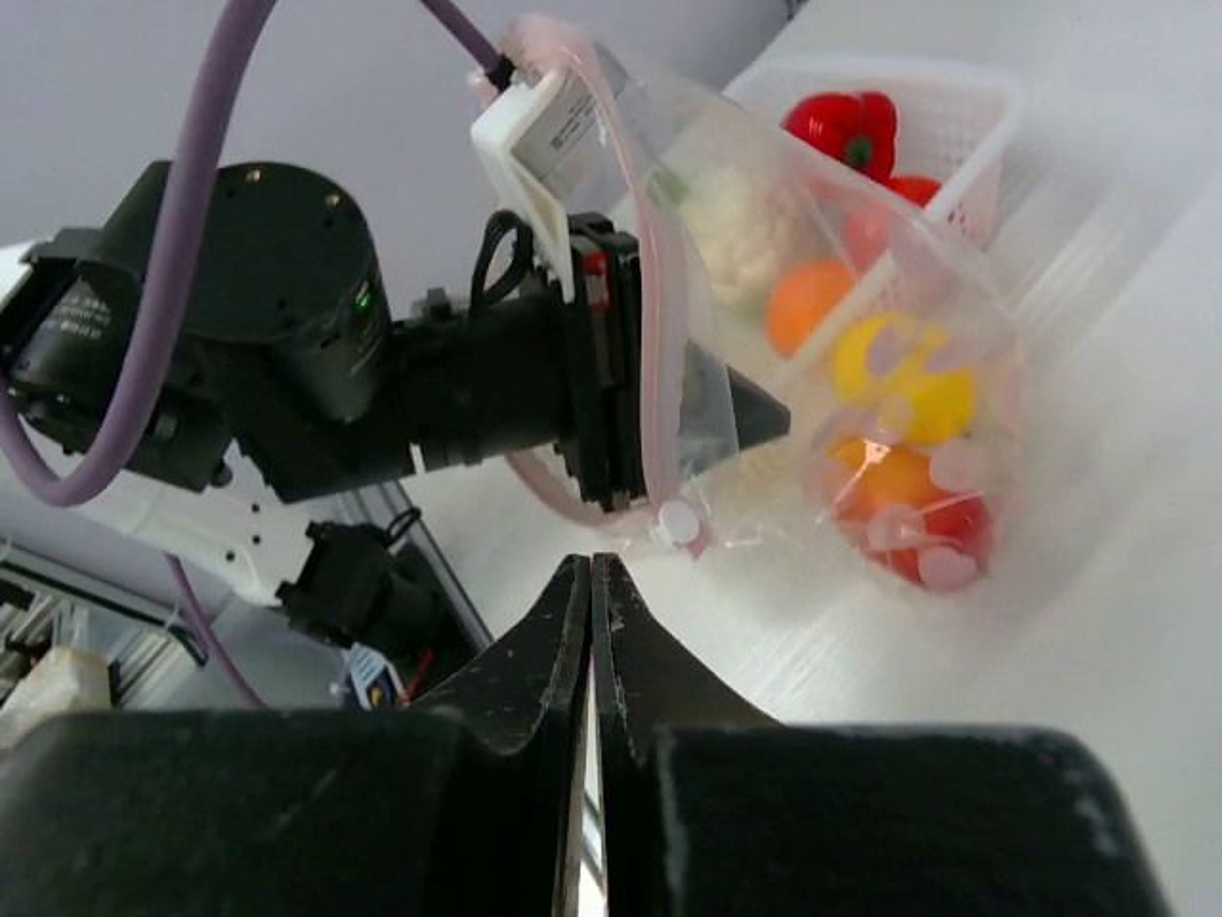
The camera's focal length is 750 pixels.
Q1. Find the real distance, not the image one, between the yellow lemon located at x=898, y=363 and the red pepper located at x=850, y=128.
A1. 19.2 centimetres

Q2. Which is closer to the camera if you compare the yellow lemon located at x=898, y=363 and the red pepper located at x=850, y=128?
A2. the yellow lemon

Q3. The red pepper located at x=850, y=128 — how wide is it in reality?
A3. 6.8 centimetres

